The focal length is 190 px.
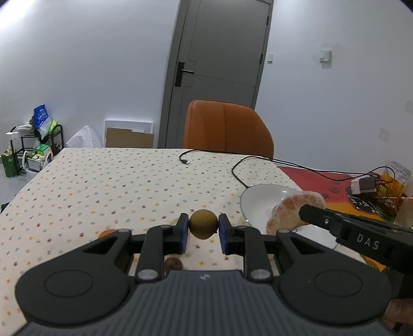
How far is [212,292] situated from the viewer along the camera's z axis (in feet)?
0.166

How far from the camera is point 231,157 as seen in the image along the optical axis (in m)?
0.624

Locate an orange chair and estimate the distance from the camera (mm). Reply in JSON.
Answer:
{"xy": [227, 127], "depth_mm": 818}

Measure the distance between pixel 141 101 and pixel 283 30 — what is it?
1.447m

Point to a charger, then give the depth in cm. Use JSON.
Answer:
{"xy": [363, 186], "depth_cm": 51.1}

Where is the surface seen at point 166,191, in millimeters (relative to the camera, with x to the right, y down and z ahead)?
(-78, 38, 390)

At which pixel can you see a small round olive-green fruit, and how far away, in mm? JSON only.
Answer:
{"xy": [203, 224], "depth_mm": 132}

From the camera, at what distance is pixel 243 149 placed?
853 mm

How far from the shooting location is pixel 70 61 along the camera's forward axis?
121.5 cm

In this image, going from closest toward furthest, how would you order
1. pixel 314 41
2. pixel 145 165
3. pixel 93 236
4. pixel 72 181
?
pixel 93 236
pixel 72 181
pixel 145 165
pixel 314 41

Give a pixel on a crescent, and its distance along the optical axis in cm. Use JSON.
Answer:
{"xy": [294, 209], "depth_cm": 20.5}

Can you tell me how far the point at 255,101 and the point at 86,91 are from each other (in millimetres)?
1648

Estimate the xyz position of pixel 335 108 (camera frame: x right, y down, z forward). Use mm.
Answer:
(750, -366, 866)

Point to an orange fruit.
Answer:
(107, 233)

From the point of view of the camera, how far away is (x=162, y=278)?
0.193ft

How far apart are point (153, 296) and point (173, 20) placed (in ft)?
6.171

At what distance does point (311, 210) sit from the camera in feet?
0.492

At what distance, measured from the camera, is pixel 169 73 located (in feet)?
4.979

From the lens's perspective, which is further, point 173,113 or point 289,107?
point 173,113

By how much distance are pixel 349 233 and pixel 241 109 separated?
81.9 centimetres

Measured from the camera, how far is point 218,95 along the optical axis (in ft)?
5.588
